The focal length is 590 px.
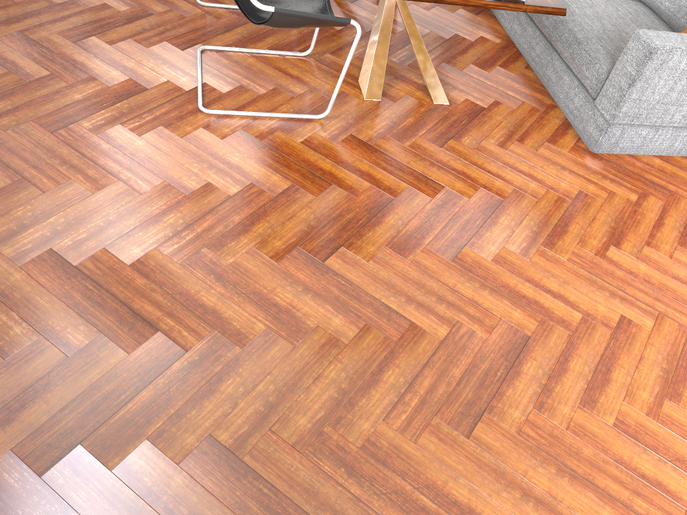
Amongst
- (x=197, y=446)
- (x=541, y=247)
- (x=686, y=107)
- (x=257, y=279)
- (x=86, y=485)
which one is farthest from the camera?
(x=686, y=107)

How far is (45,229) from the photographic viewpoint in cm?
232

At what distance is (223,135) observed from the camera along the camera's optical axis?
2906 mm

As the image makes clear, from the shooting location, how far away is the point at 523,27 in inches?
159

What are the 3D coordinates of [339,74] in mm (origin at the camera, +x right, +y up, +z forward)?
(-22, 1152, 3487)

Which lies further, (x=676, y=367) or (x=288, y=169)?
(x=288, y=169)

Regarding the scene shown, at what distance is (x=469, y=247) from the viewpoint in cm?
267

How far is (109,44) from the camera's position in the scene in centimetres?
327

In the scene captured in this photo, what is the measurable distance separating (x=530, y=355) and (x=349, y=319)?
28.2 inches

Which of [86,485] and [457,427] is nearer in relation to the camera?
[86,485]

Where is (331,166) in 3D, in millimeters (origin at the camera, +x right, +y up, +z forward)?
(-60, 505, 2890)

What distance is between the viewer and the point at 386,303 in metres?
2.37

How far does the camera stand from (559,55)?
3708mm

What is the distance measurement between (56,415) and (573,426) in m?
1.73

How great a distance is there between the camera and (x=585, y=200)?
10.0 feet

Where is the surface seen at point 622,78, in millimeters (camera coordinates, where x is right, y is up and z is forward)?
(1466, 1006, 3121)

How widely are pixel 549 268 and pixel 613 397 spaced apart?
65 centimetres

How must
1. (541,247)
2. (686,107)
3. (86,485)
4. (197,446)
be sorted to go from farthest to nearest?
(686,107)
(541,247)
(197,446)
(86,485)

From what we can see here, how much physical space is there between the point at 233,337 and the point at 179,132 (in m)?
1.23

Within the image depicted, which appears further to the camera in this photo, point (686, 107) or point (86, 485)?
point (686, 107)

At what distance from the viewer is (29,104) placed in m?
2.81

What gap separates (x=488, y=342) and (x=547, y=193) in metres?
1.10

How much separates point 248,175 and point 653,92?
216 centimetres
